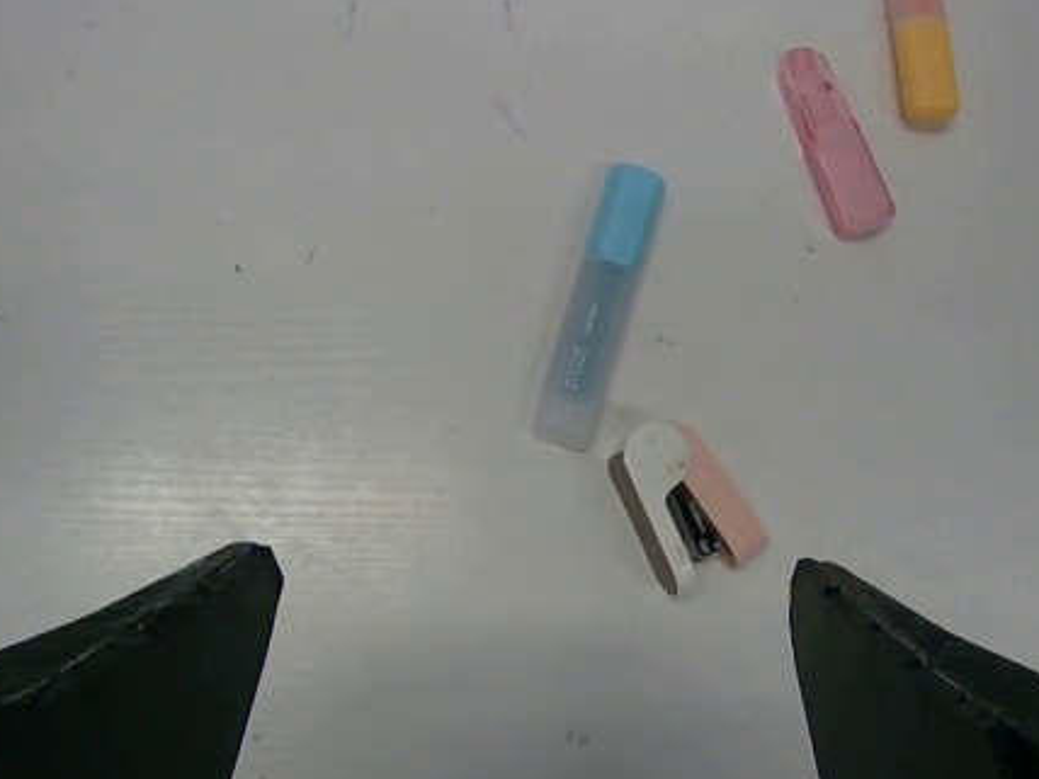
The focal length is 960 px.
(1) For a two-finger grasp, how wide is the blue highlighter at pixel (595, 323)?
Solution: 2.5 cm
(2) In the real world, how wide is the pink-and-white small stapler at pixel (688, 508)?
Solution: 4.0 cm
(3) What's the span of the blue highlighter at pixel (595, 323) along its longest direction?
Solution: 11.4 cm
